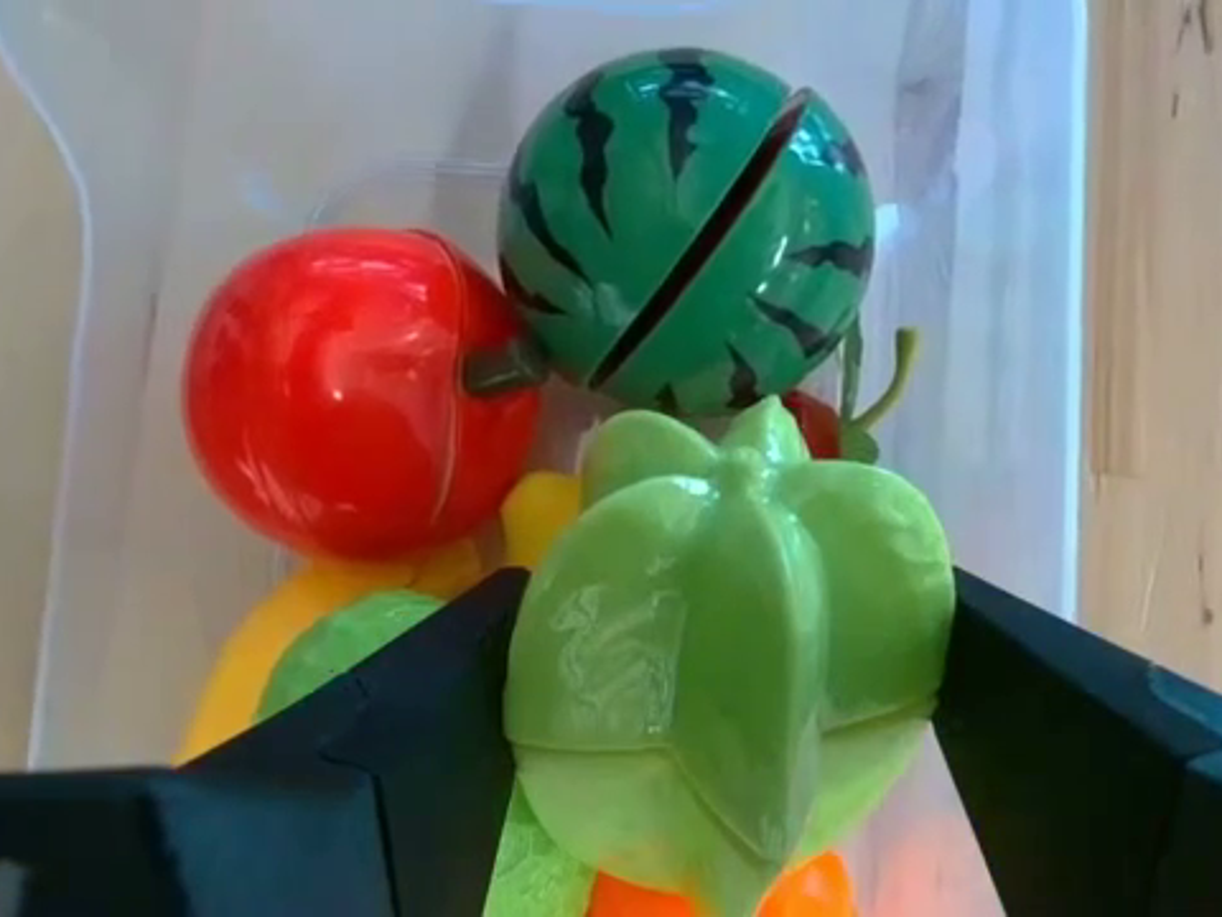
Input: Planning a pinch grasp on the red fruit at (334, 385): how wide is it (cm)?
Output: roughly 5.9 cm
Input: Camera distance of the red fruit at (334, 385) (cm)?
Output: Depth: 13.3 cm.
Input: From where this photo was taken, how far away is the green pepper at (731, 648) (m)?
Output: Roughly 0.082 m from the viewpoint.
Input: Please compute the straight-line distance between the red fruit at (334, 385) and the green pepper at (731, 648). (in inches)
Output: ~3.3 in
